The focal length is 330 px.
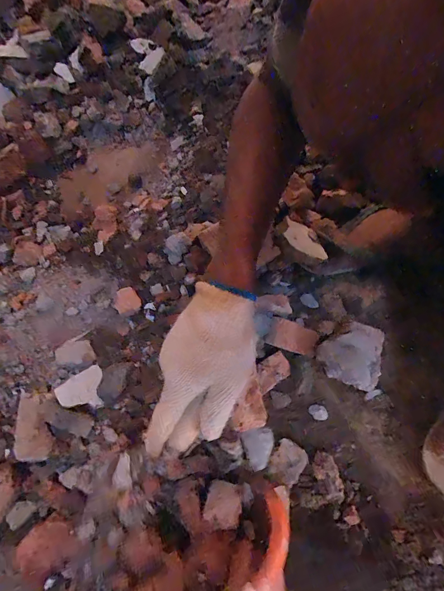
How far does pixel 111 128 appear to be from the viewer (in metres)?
0.64

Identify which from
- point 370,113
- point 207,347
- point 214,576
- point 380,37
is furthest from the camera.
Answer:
point 370,113

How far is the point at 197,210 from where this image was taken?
20.71 inches

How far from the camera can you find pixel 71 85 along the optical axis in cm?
60.7

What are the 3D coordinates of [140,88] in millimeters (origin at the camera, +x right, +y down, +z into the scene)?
(-155, -393, 622)

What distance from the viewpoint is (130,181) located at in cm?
62.8

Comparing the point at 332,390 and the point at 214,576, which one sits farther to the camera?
the point at 332,390

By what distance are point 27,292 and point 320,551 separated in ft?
1.88

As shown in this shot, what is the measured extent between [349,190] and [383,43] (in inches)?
7.87

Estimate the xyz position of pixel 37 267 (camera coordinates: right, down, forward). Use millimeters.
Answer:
(-307, -47, 544)

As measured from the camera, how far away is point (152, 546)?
337mm

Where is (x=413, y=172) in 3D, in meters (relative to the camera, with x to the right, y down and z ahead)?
(0.304, -0.195, 0.520)

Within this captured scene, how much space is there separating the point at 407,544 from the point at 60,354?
0.56 metres

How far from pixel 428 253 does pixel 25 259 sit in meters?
0.66

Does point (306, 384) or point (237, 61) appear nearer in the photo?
point (306, 384)

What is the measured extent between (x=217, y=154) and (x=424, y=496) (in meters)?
0.61

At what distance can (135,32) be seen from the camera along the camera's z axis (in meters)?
0.62

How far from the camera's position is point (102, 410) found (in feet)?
1.53

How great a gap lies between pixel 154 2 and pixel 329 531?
974 mm

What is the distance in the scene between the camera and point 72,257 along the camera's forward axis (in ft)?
1.79

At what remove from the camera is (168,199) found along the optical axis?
1.866 ft

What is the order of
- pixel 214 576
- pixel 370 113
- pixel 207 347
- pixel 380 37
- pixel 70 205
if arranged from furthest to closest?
pixel 70 205
pixel 370 113
pixel 380 37
pixel 214 576
pixel 207 347

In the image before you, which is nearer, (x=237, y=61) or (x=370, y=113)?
(x=370, y=113)
